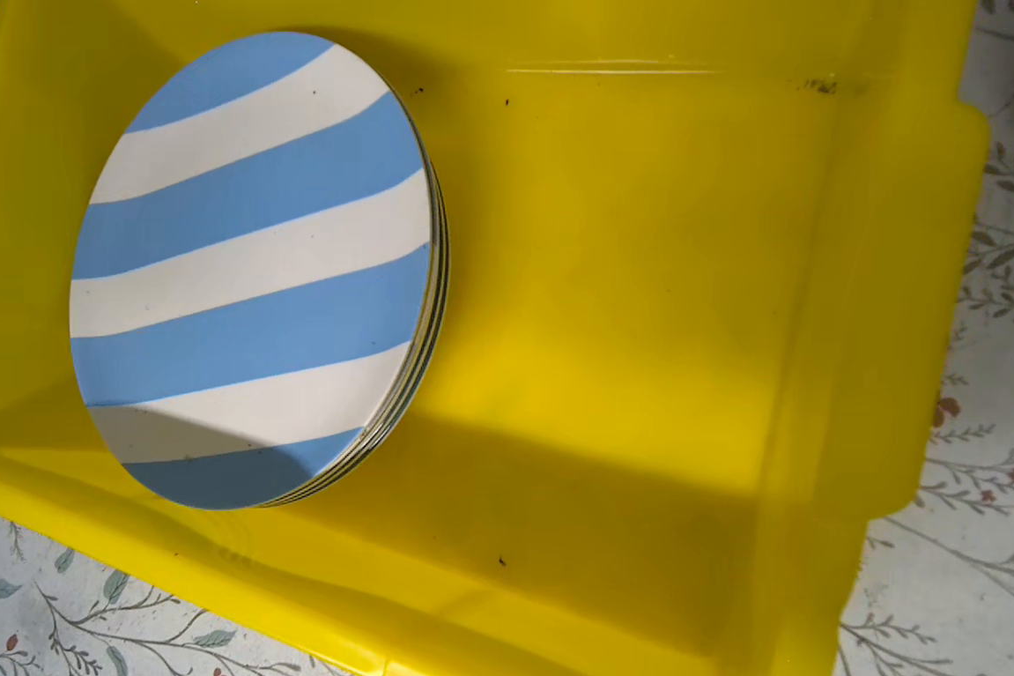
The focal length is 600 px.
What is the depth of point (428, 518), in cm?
27.0
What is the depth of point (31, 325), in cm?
29.5
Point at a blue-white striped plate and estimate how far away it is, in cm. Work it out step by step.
Location: (259, 255)
Edges: (239, 41), (273, 502)
Apparent size = √((273 − 239)² + (502 − 41)²) = 462 px
Actual size ≈ 20.2 cm
Distance from the camera = focal length × actual size / apparent size = 600 × 20.2 / 462 = 26.2 cm
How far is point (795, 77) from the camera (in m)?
0.229
